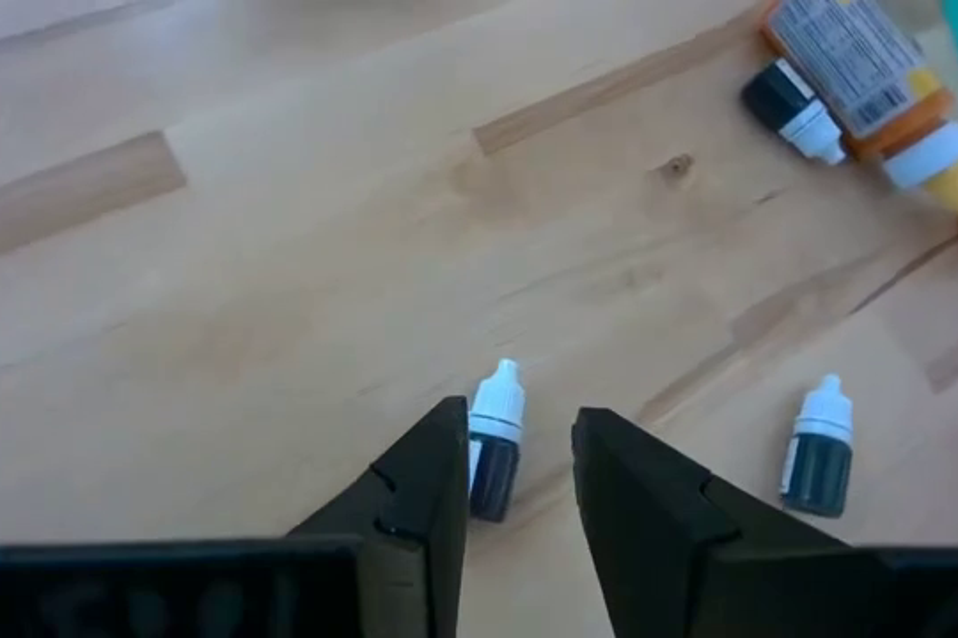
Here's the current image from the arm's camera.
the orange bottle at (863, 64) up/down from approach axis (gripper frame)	7 cm up
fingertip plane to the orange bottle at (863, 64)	14 cm
